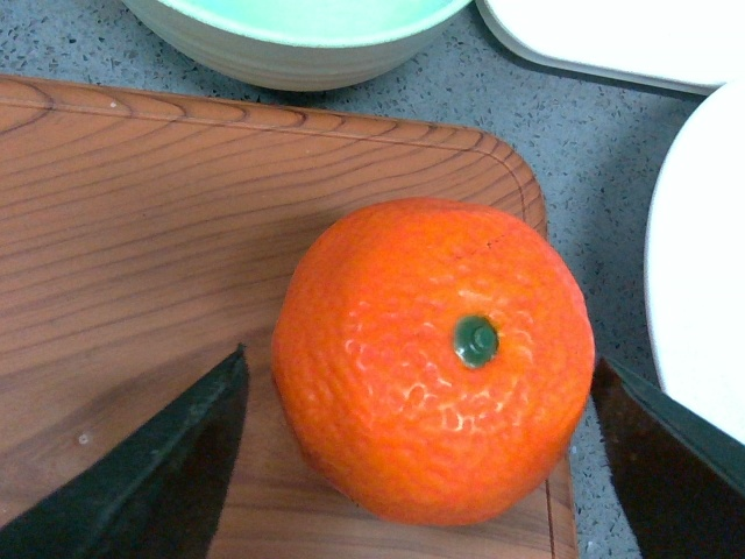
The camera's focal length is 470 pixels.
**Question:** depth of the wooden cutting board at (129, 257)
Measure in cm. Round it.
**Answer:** 14 cm

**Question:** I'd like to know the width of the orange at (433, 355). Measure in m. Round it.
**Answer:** 0.06 m

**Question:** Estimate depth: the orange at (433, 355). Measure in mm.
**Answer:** 78 mm

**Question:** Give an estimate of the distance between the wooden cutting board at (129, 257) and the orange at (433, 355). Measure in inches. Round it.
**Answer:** 4 in

